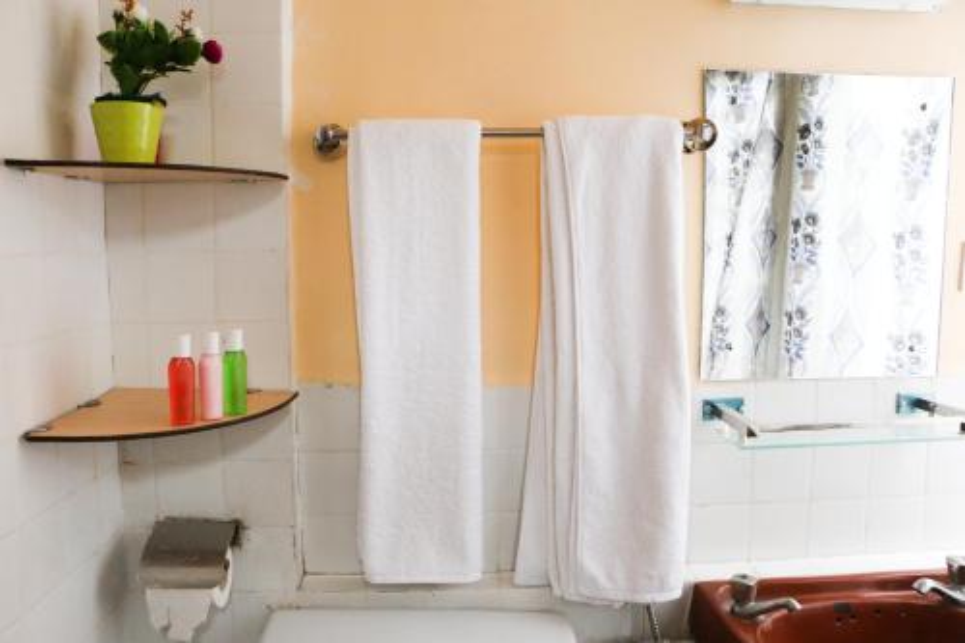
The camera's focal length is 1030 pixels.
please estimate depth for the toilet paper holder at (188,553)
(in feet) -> ~5 ft.
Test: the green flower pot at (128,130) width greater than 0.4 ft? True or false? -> False.
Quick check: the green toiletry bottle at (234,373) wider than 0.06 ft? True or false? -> True.
